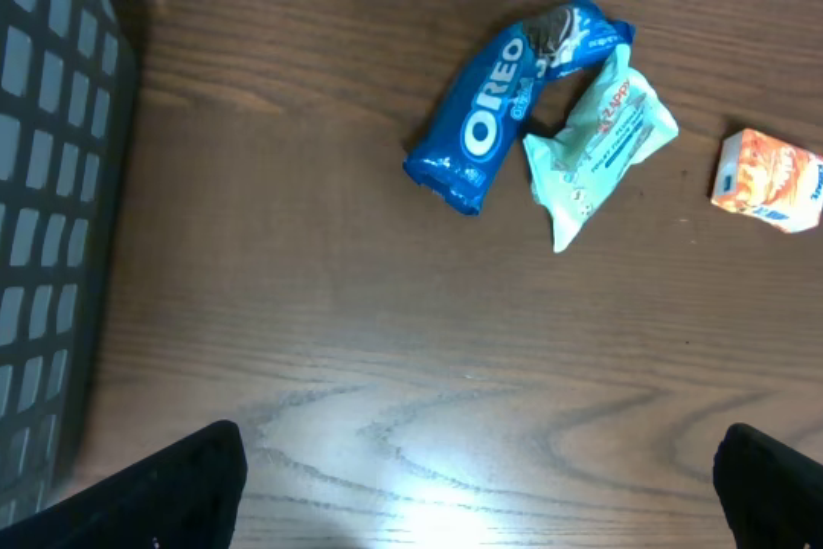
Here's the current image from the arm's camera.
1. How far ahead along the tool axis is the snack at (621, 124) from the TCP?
25.3 cm more.
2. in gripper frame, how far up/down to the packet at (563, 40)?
The gripper should go 6.8 cm up.
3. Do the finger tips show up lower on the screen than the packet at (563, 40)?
Yes.
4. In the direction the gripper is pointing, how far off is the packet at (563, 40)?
Still 27.8 cm.
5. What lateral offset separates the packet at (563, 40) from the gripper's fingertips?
About 5.4 cm right, I think.
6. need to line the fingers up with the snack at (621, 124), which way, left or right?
From what I can see, right.
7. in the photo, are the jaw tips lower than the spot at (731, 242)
Yes.
